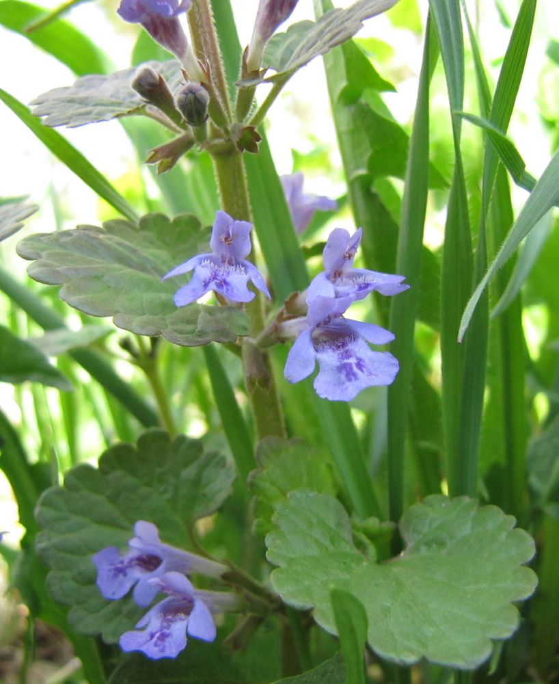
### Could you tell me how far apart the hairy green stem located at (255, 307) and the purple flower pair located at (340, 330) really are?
0.018m.

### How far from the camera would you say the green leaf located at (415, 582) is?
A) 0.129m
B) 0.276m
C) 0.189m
A)

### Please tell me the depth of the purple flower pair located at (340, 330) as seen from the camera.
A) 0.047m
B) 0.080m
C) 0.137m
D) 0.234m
C)

